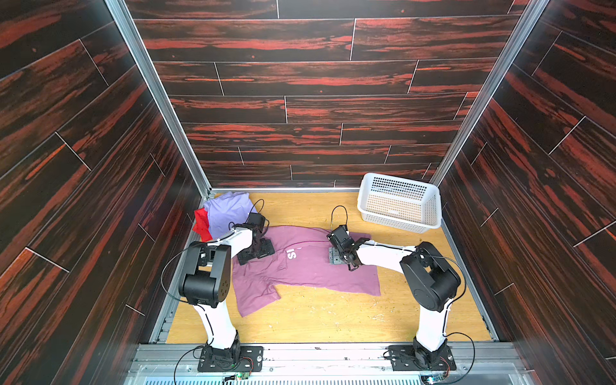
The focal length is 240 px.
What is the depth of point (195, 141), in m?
1.030
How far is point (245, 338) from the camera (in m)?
0.807
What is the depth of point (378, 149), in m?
1.067
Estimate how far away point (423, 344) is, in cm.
63.9
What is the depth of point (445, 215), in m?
1.151
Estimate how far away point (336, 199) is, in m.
1.204
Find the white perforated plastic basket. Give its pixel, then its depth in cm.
(405, 204), 115.9 cm
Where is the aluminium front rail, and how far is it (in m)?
(291, 364), 0.751 m
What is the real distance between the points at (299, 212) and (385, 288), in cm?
51.6
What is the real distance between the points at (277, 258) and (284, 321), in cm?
24.6
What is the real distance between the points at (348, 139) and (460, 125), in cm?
46.1
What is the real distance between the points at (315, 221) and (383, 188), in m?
0.386
